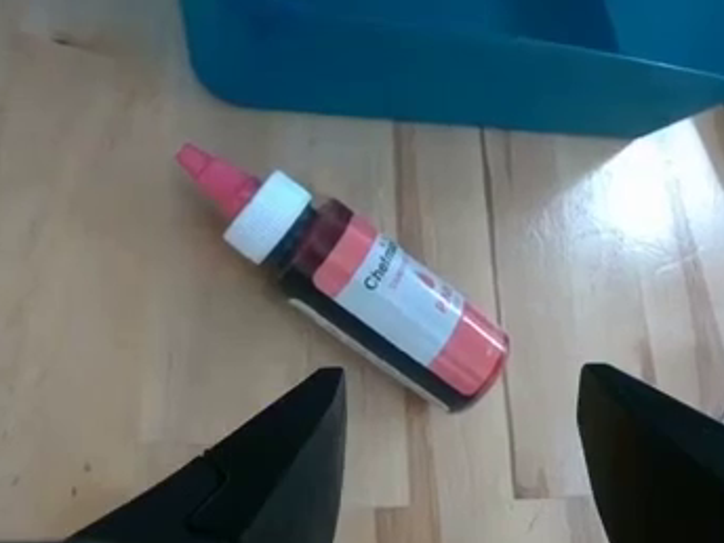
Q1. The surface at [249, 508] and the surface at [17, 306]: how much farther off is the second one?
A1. 0.127 meters

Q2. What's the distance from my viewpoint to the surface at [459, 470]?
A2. 0.235 meters

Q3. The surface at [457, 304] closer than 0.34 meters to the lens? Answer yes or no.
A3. Yes

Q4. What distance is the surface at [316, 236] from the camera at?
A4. 0.205 meters

